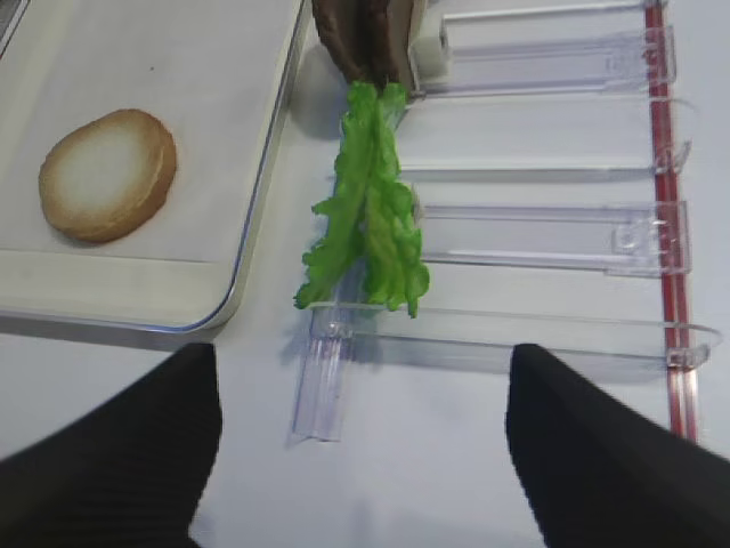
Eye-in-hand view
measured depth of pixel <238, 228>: 34.9 cm
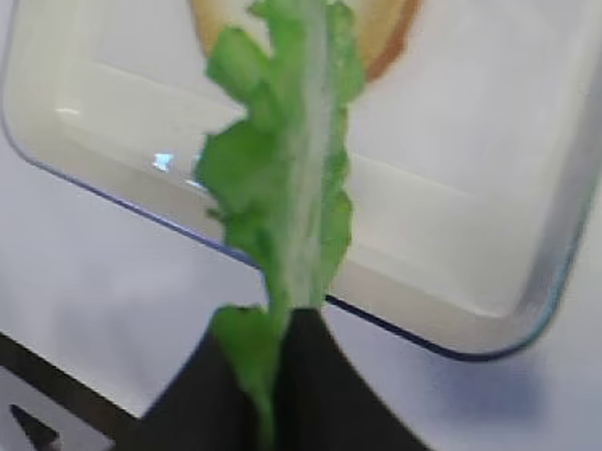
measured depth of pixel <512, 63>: 26.1 cm
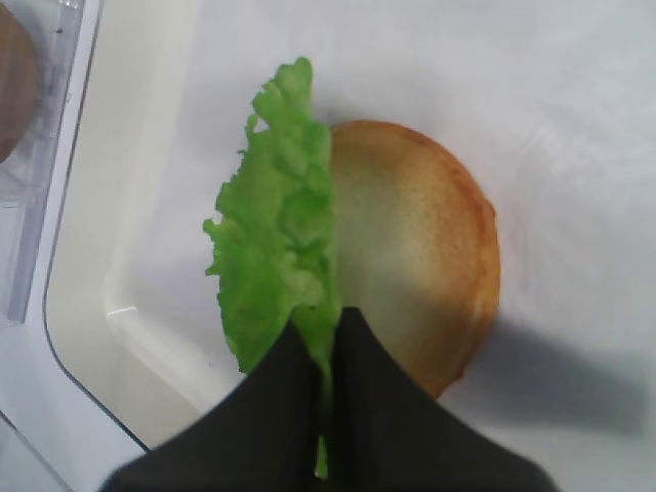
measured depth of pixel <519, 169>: 14.4 cm
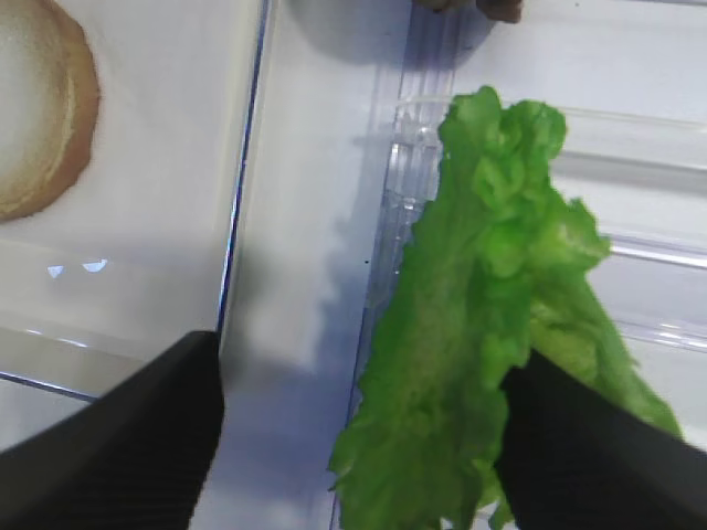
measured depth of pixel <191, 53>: 21.5 cm
